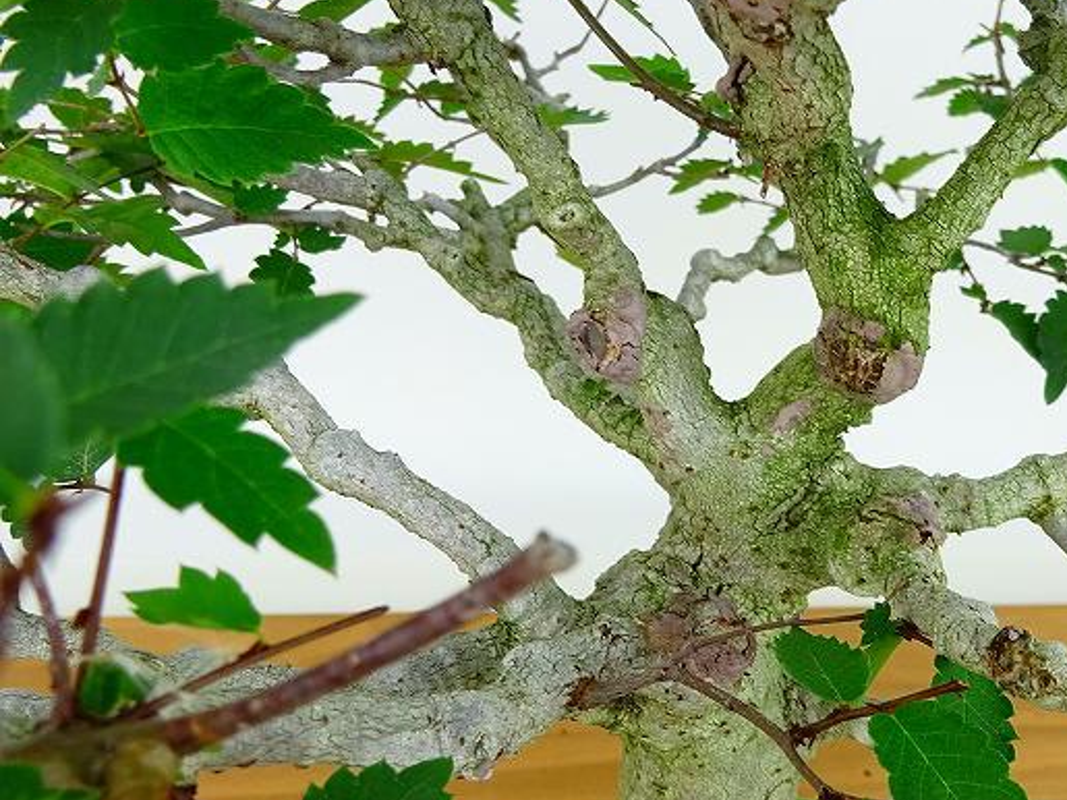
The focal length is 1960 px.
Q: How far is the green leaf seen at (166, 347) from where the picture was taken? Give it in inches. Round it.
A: 7 inches
